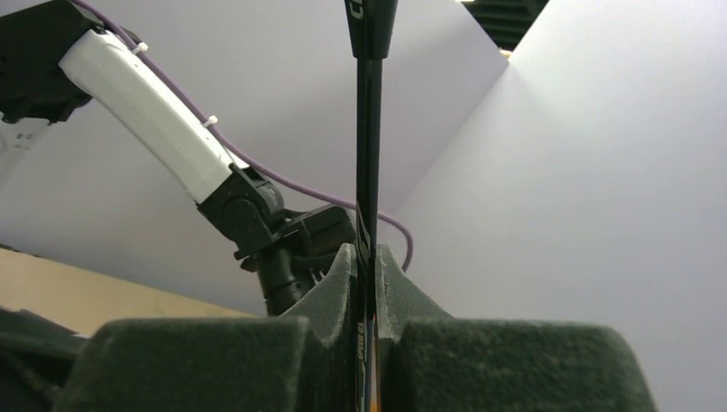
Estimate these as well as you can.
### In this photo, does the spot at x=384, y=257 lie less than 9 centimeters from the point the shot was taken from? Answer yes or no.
No.

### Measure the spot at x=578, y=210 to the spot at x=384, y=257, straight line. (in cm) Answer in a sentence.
Measured point to point, the spot at x=578, y=210 and the spot at x=384, y=257 are 67.8 centimeters apart.

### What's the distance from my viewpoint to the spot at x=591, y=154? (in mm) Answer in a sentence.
Relative to the camera, the spot at x=591, y=154 sits at a depth of 710 millimeters.

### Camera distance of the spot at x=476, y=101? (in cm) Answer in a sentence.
The estimated depth of the spot at x=476, y=101 from the camera is 98.5 centimeters.

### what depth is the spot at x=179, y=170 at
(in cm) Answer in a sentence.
The distance from the camera to the spot at x=179, y=170 is 36.1 centimeters.

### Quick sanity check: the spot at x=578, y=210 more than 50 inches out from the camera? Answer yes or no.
No.

